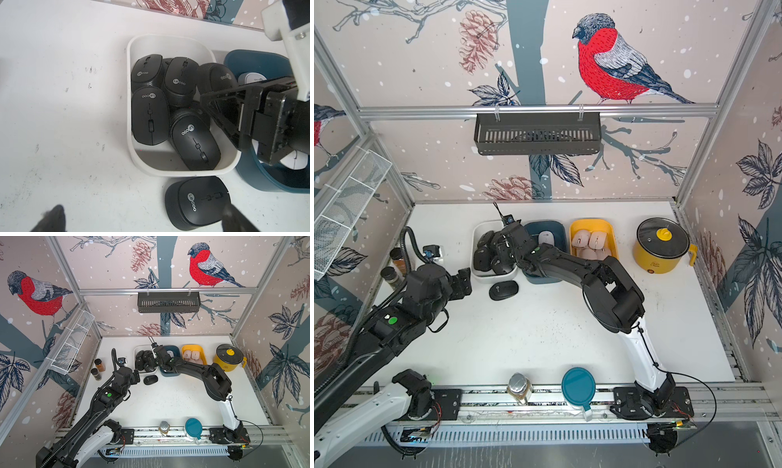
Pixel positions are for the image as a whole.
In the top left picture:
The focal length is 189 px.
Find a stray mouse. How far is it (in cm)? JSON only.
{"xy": [197, 203], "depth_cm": 25.2}
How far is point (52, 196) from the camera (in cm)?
26.1
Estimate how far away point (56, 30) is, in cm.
41.8
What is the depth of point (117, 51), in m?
0.414
